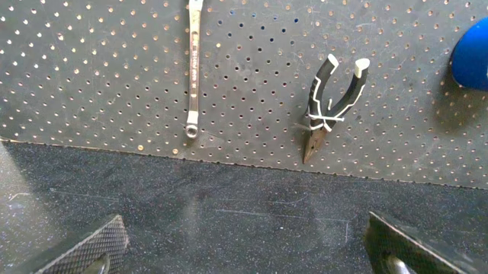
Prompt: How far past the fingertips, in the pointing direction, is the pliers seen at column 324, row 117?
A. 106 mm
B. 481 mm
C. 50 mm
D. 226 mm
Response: D. 226 mm

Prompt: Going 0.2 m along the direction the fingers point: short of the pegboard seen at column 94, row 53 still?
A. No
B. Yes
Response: B. Yes

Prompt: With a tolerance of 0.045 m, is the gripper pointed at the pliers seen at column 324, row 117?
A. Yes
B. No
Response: B. No

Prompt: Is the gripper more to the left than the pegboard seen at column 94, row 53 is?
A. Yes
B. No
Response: B. No

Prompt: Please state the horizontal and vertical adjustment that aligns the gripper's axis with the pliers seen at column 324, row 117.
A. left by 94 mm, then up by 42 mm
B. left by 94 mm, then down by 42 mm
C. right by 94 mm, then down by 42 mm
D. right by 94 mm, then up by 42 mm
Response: C. right by 94 mm, then down by 42 mm

